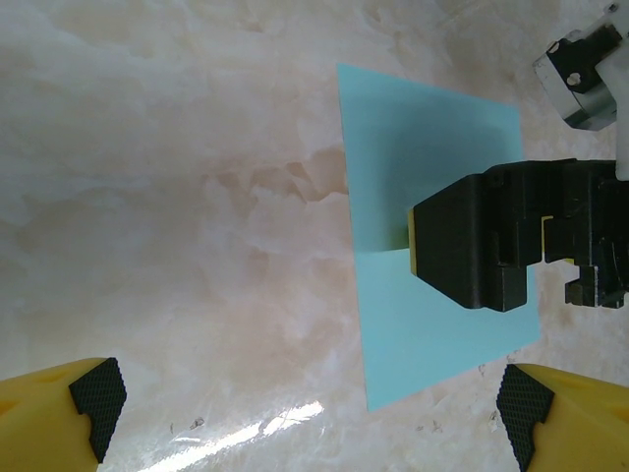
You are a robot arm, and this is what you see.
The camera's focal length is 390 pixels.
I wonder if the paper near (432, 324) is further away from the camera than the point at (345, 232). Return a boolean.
true
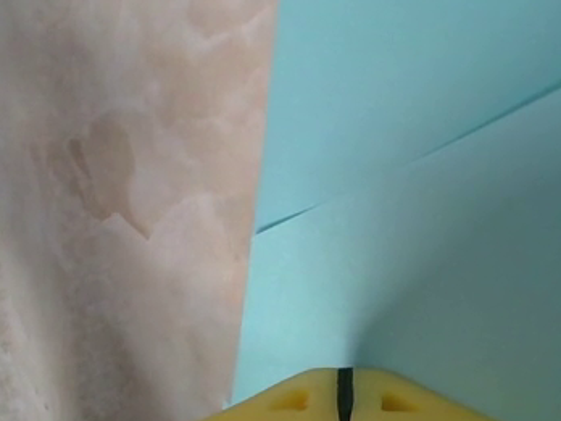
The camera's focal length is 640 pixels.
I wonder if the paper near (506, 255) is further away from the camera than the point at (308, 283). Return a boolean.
false
